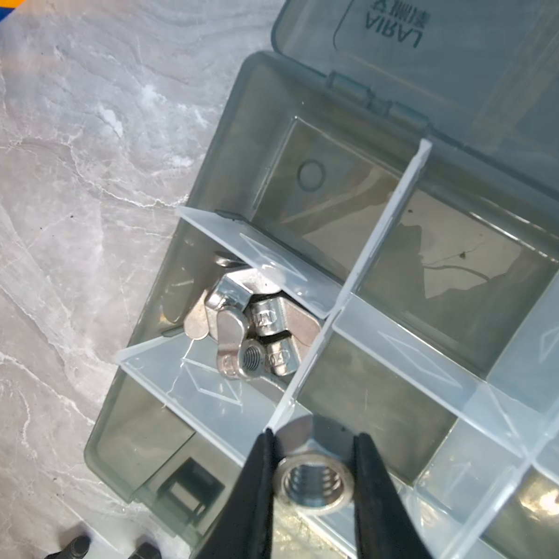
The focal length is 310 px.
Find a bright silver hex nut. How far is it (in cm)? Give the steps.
Pixel: (313, 482)
Edge pixels: (313, 415), (313, 514)
Apparent span = 514 − 415 = 99 px
Actual span ≈ 2.8 cm
Distance from the camera = focal length × actual span / apparent span = 310 × 2.8 / 99 = 8.8 cm
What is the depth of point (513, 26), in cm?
13.6
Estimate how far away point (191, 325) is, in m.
0.17
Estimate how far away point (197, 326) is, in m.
0.17
